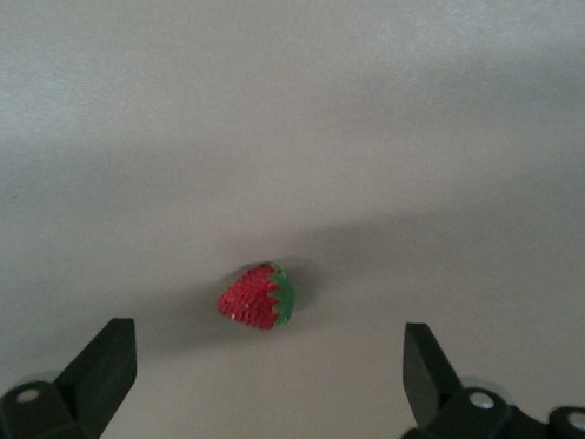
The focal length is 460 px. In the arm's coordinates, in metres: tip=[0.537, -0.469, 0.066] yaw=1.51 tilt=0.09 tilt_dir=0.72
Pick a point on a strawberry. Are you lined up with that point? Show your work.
Strawberry: at (257, 297)
Where the gripper would land: (270, 295)
Offset right in the image ≈ -0.006 m
Offset up in the image ≈ -0.001 m
Image right, in the arm's axes = (cos(yaw), sin(yaw)) = (cos(1.51), sin(1.51)) = (0.061, 0.998)
Image up, in the arm's axes = (-sin(yaw), cos(yaw)) = (-0.998, 0.061)
Move = offset right · image right + offset up · image up = -0.006 · (0.061, 0.998) + (-0.001) · (-0.998, 0.061) = (0.001, -0.006) m
New position = tip + move = (0.537, -0.469) + (0.001, -0.006) = (0.538, -0.475) m
Length of the move = √(0.001² + (-0.006)²) = 0.006 m
Lined up (within 0.02 m)? 0.006 < 0.02, so yes
